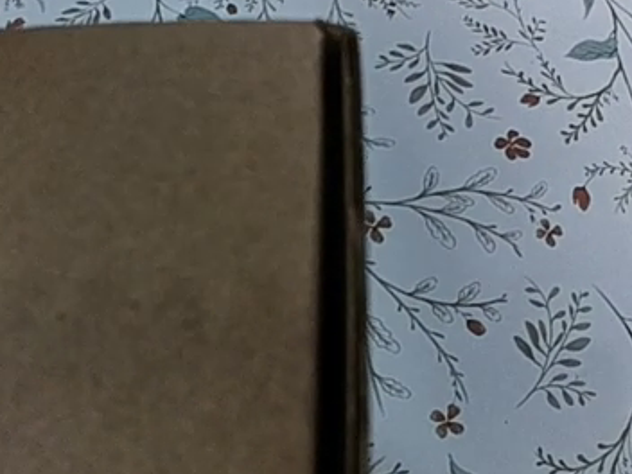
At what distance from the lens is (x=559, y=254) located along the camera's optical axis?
24.5cm

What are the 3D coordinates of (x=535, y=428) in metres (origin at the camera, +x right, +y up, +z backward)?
(0.082, -0.071, -0.212)

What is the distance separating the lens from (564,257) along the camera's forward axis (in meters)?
0.24

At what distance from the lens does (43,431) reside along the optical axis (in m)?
0.06

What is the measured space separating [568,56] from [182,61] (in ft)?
0.88

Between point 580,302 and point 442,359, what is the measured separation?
0.07 metres

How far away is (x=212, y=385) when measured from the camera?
0.07 metres

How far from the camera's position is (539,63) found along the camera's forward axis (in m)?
0.29

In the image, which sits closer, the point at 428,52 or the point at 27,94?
the point at 27,94

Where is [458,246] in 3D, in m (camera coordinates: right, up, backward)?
(0.058, -0.004, -0.246)

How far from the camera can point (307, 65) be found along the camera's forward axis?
8.8cm

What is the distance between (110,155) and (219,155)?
15mm

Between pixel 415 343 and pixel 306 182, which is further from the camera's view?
pixel 415 343

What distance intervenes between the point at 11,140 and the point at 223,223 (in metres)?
0.04

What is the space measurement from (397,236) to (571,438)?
106 mm

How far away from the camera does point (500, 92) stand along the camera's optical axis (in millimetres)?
284

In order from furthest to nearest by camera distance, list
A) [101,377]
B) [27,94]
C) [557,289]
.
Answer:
[557,289] → [27,94] → [101,377]

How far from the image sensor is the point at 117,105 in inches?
3.29

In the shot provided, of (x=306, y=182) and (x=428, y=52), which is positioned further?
(x=428, y=52)

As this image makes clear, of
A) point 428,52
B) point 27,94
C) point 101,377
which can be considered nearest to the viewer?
point 101,377

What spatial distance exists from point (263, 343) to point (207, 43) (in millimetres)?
49

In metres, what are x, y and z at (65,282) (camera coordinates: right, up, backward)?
(-0.030, -0.006, -0.070)

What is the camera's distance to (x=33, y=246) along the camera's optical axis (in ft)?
0.24
